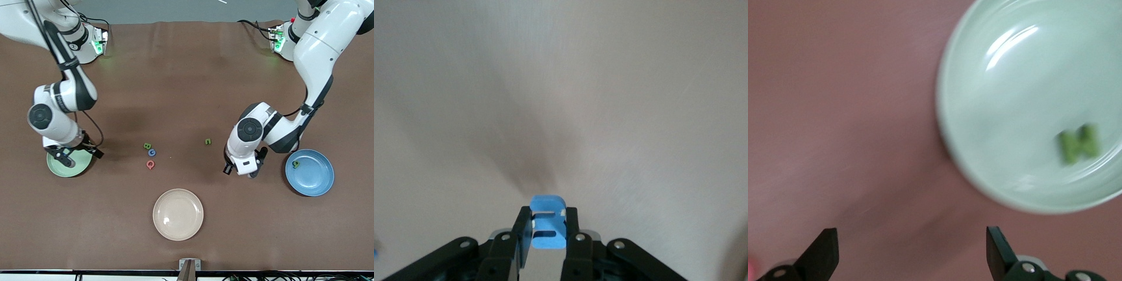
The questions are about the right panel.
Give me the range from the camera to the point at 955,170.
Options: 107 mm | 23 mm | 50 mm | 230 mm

230 mm

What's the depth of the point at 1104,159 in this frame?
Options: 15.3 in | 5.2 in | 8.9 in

8.9 in

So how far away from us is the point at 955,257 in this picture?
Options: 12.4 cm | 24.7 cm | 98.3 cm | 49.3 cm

24.7 cm

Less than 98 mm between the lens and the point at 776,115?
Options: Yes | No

No

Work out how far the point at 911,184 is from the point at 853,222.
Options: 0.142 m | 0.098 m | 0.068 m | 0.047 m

0.068 m

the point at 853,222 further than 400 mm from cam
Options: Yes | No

No

